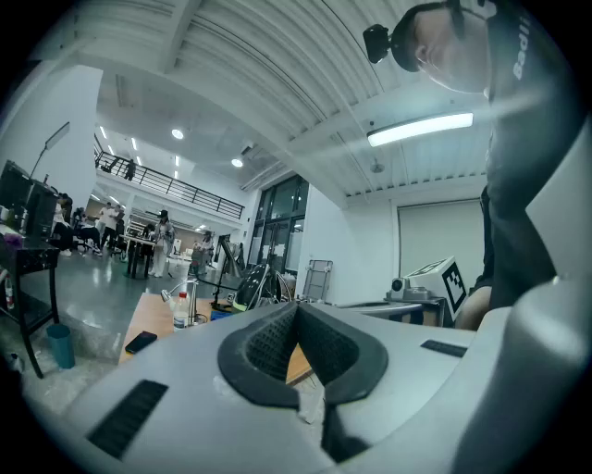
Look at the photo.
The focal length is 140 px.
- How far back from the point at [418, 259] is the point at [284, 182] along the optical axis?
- about 12.0 feet
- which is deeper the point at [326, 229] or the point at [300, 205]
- the point at [300, 205]
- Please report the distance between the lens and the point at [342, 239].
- about 10.6 feet
